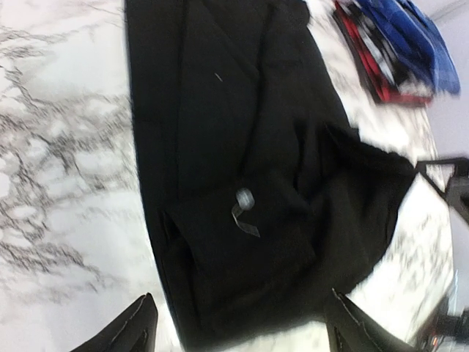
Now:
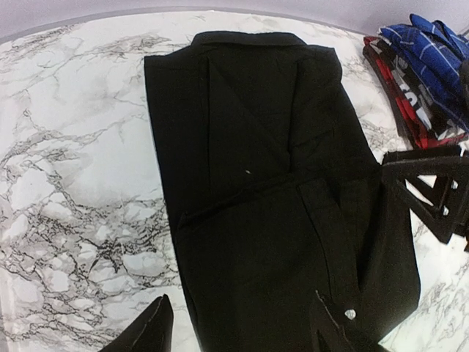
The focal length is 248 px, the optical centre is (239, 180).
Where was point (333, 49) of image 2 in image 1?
[304, 2]
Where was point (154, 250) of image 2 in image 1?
[112, 147]
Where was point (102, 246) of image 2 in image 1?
[54, 142]
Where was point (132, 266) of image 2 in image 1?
[84, 165]
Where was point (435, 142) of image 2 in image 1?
[397, 97]
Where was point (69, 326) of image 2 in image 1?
[4, 244]
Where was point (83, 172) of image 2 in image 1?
[45, 68]
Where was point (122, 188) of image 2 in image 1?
[85, 83]
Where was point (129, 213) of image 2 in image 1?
[89, 107]
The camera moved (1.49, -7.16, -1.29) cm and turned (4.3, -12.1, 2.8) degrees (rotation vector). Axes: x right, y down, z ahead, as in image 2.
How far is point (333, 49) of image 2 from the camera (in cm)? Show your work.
In image 1: (304, 2)
Lens distortion: too large to triangulate
Estimated depth ≈ 31.4 cm
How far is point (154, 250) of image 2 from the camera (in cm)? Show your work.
In image 1: (112, 147)
Lens distortion: too large to triangulate
Estimated depth ≈ 21.1 cm
